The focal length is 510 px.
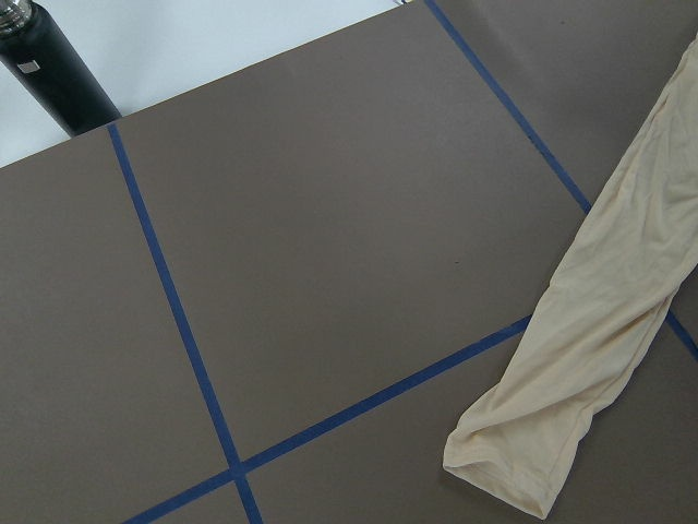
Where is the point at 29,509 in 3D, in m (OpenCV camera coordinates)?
(-0.269, 0.205, 0.423)

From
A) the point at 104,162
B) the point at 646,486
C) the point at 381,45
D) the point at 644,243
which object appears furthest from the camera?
the point at 381,45

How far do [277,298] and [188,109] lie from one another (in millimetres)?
250

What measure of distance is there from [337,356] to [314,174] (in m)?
0.193

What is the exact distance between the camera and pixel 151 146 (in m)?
0.552

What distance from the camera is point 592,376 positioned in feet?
1.423

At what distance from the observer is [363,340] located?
46.5cm

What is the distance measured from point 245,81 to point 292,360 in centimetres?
32.6

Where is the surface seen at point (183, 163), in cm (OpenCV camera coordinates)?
(-17.7, -10.9, 54.3)

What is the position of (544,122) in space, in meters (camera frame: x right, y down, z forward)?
(0.208, -0.152, 0.542)

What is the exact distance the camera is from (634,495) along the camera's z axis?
40.8cm

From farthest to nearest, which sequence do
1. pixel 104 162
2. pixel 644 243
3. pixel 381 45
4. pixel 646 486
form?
pixel 381 45 → pixel 104 162 → pixel 644 243 → pixel 646 486

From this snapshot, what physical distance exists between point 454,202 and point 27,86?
0.476 m

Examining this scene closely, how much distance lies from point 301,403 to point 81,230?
28.9cm

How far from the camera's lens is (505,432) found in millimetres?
426

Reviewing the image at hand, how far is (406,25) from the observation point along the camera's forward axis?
0.600 metres

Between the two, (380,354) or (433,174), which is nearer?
(380,354)

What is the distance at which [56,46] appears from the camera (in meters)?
0.527

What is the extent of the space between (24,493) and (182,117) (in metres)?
0.394

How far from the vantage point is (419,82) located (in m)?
0.568

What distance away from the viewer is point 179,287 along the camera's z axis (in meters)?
0.491

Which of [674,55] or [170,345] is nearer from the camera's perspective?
[170,345]

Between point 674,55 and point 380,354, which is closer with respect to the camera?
point 380,354
